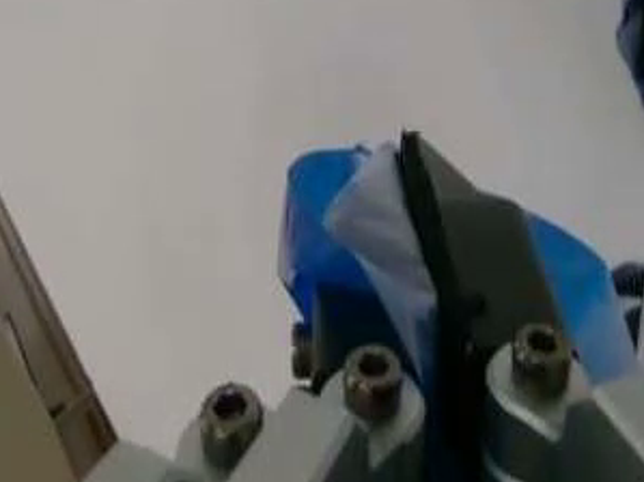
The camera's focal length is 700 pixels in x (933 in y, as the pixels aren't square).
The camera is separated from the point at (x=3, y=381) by 208.9 centimetres.
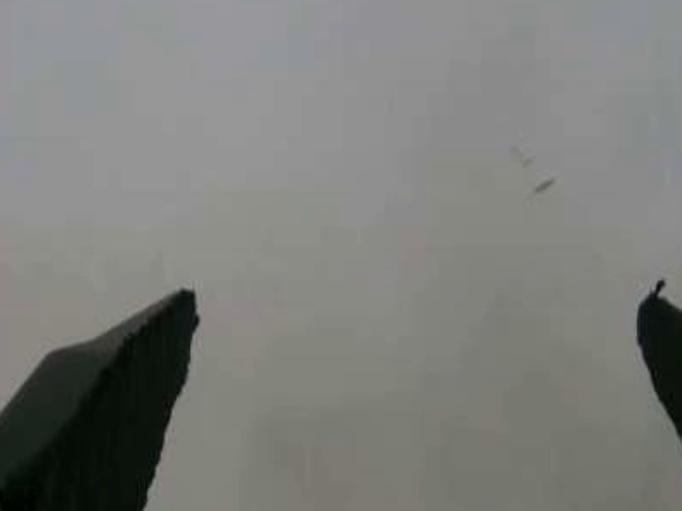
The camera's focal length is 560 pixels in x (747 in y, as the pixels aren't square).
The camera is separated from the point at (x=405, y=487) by 36.4 centimetres.
